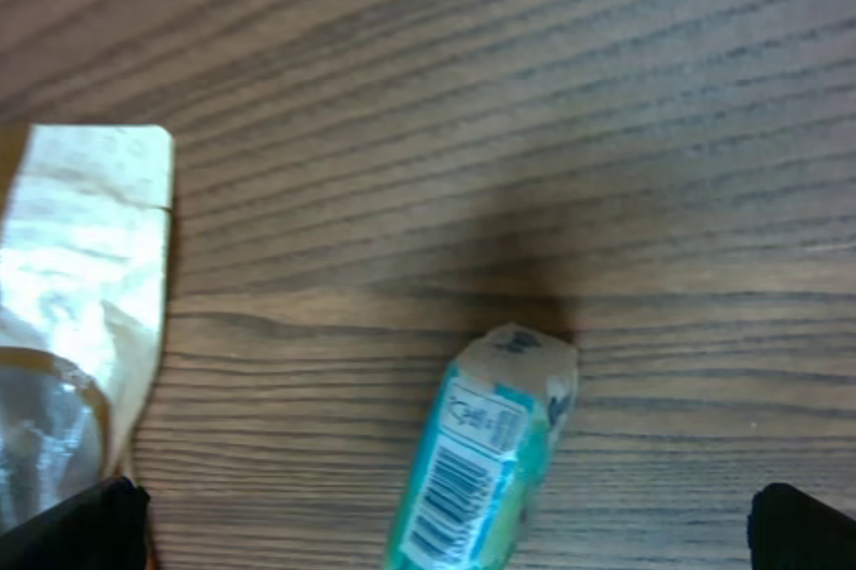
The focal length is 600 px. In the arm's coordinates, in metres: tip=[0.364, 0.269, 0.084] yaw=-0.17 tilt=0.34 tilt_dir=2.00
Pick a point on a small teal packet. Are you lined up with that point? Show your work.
Small teal packet: at (508, 387)
Going straight down, the gripper lands at: (494, 433)
Offset right in the picture: about 0.002 m
Offset up in the picture: about 0.010 m
Picture right, in the arm's axes = (cos(yaw), sin(yaw)) = (cos(-0.17), sin(-0.17)) = (0.986, -0.169)
Picture up, in the arm's axes = (-sin(yaw), cos(yaw)) = (0.169, 0.986)
Move = offset right * picture right + offset up * picture up = 0.002 * (0.986, -0.169) + 0.010 * (0.169, 0.986) = (0.004, 0.010) m
Goal = tip + move = (0.364, 0.269) + (0.004, 0.010) = (0.368, 0.279) m
Distance to move = sqrt(0.004^2 + 0.010^2) = 0.011 m
Lined up (within 0.02 m)? 0.011 < 0.02, so yes
